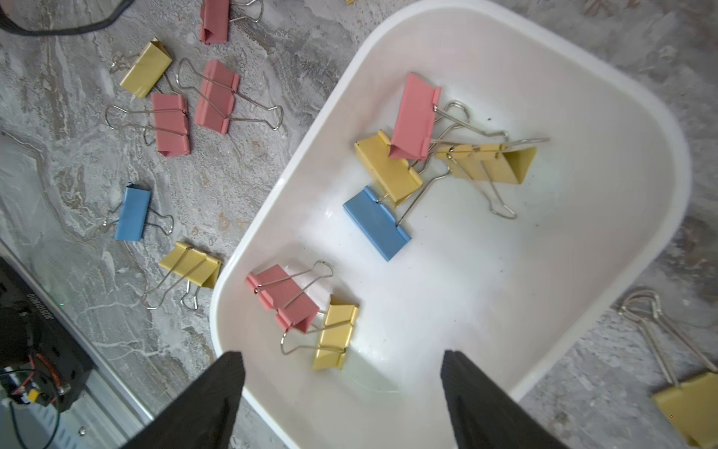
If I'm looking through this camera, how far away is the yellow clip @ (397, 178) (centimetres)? Around 17.5 centimetres
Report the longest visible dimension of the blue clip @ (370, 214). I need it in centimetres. Around 5.0 centimetres
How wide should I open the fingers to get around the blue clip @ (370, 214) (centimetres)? Around 2.6 centimetres
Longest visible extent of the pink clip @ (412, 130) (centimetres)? Around 5.0 centimetres
